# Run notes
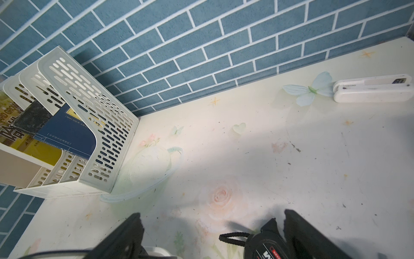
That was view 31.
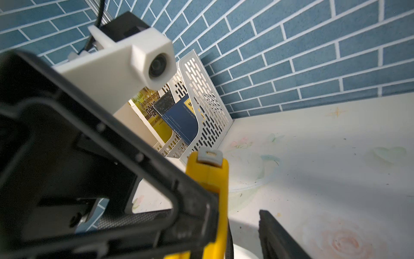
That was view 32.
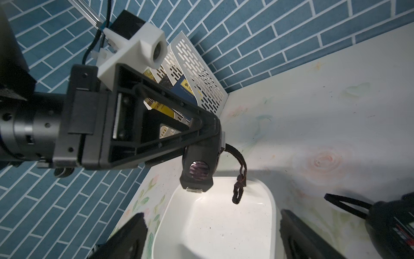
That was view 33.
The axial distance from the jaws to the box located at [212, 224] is 132 millimeters.
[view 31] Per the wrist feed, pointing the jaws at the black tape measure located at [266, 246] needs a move down.
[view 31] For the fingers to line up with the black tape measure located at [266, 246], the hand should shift 75 millimeters right.
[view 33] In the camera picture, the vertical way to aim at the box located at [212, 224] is down.
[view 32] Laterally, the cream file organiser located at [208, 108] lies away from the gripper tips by 7 millimeters left.
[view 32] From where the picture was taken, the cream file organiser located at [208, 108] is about 474 millimeters away.
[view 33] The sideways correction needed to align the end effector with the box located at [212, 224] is 6 millimeters right.
